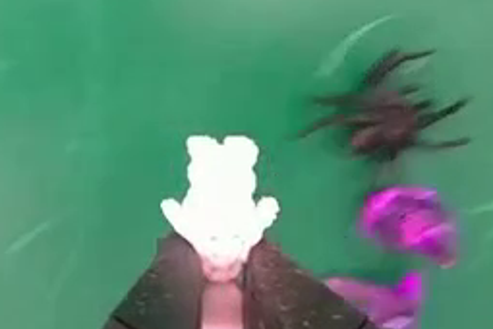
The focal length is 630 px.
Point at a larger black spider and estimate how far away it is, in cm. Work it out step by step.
Pixel: (383, 117)
Opposite edges: (370, 67), (393, 161)
Apparent span = √((393 - 370)² + (161 - 67)²) = 97 px
Real span ≈ 2.2 cm
Depth = focal length × real span / apparent span = 630 × 2.2 / 97 = 14.3 cm
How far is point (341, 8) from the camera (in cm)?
13.0
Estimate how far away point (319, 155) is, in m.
0.139
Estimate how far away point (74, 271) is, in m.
0.145
